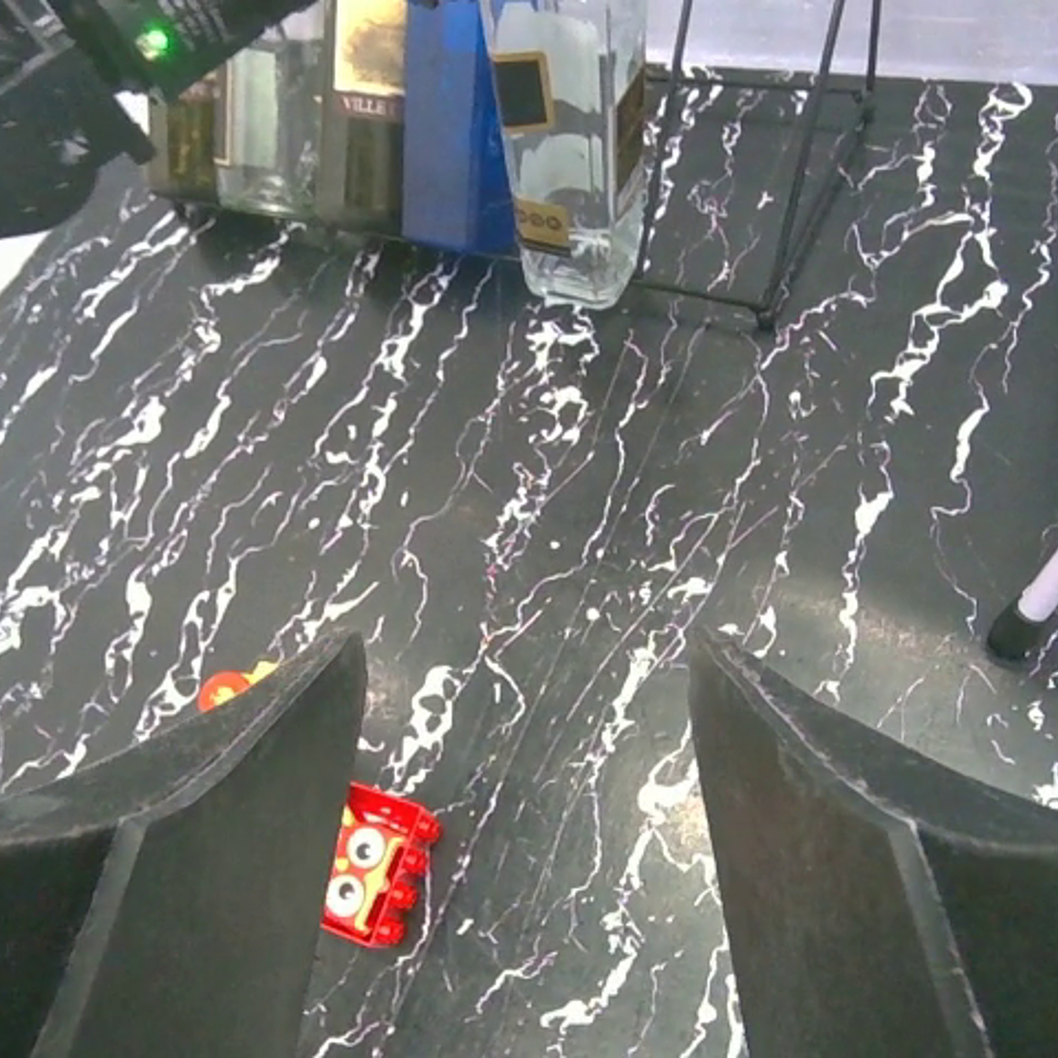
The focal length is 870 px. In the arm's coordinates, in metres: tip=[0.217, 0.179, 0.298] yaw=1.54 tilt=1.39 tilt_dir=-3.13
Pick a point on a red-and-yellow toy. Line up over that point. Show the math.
Red-and-yellow toy: pixel (386, 838)
Going straight down, the gripper lands at: (682, 886)
Error right in the picture: about -0.133 m
Error up in the picture: about 0.022 m
Picture right, in the arm's axes = (cos(yaw), sin(yaw)) = (cos(1.54), sin(1.54)) = (0.031, 1.000)
Picture up, in the arm's axes = (-sin(yaw), cos(yaw)) = (-1.000, 0.031)
Move = error right * picture right + error up * picture up = -0.133 * (0.031, 1.000) + 0.022 * (-1.000, 0.031) = (-0.026, -0.132) m
Goal = tip + move = (0.217, 0.179) + (-0.026, -0.132) = (0.191, 0.047) m
Distance to move = sqrt((-0.026)^2 + (-0.132)^2) = 0.135 m
Lined up before the move (within 0.02 m)? 0.135 >= 0.02, so no
